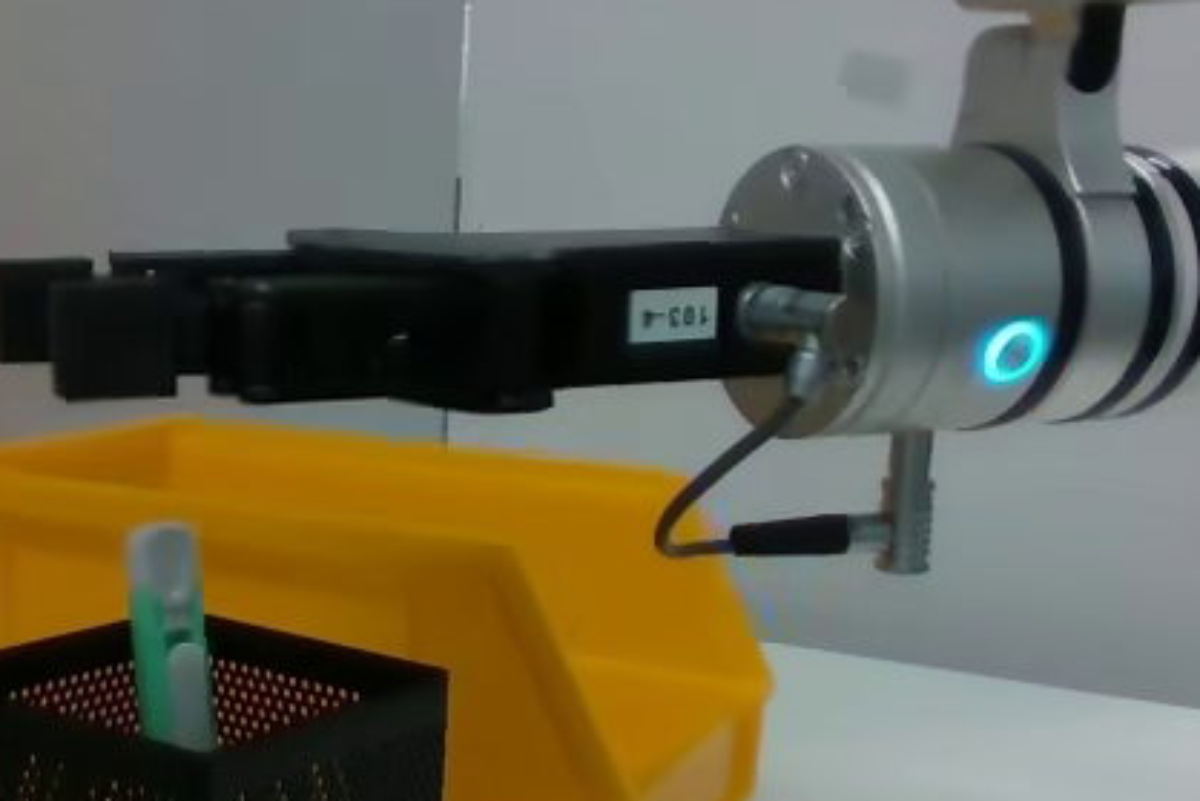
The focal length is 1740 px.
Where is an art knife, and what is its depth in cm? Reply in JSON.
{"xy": [165, 638], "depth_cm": 33.3}
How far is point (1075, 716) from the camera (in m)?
0.726
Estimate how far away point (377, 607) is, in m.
0.431
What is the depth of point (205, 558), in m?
0.450
